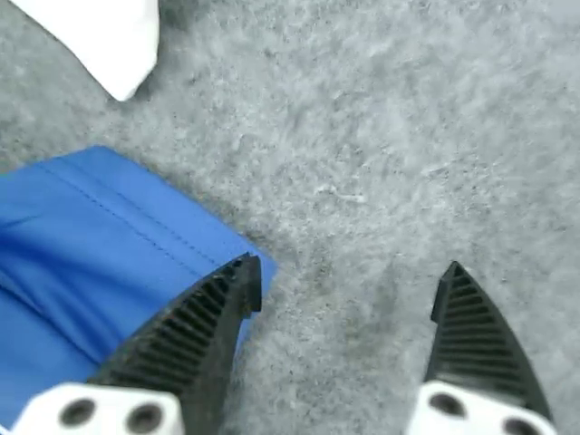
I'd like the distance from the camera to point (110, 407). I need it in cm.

7.3 centimetres

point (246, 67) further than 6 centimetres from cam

yep

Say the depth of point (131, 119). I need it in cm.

14.1 centimetres

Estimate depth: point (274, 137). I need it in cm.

14.4 centimetres

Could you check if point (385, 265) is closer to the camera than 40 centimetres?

yep

